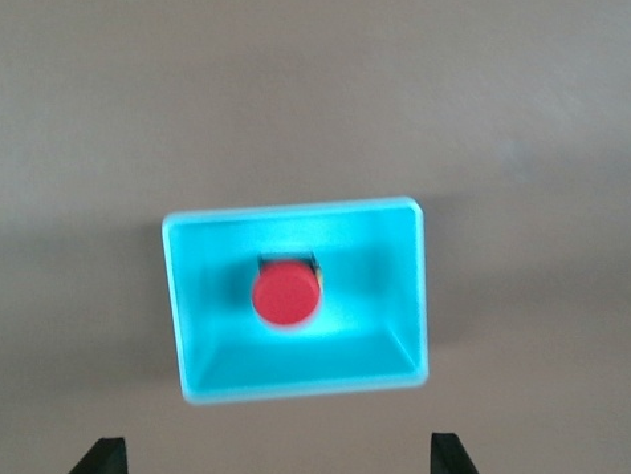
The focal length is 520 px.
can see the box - Yes
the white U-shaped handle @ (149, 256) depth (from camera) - No white U-shaped handle in this image
